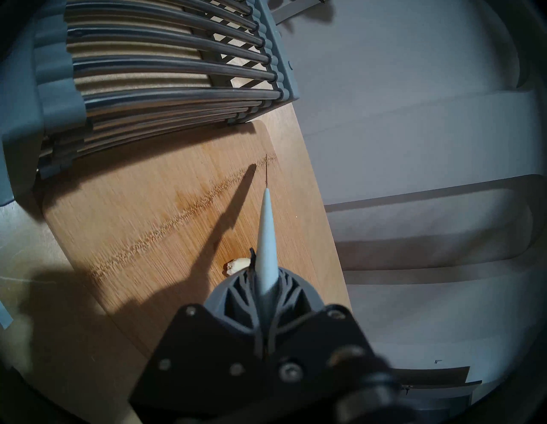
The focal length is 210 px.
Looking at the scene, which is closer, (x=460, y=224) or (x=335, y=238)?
(x=460, y=224)

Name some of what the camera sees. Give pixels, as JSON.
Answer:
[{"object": "knife", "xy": [266, 224]}]

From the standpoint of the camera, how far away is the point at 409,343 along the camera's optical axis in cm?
208.4

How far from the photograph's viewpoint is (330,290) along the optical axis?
18.69 inches

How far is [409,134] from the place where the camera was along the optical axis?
1.097 m

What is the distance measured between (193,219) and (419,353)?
323.2 cm

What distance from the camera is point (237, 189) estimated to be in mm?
220

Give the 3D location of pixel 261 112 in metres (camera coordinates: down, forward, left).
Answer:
(-0.101, 0.209, 0.007)

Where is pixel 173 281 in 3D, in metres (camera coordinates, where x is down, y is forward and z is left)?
(0.052, 0.148, 0.069)

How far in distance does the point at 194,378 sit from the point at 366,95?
1.554 metres

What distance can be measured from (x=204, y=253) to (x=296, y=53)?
5.148 ft

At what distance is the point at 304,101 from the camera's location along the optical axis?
4.637 feet

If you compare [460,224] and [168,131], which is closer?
[168,131]

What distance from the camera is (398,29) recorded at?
958mm

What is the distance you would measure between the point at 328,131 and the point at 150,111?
1383mm

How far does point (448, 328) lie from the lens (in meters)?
1.525

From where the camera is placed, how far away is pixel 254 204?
242mm

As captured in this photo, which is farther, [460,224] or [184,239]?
[460,224]
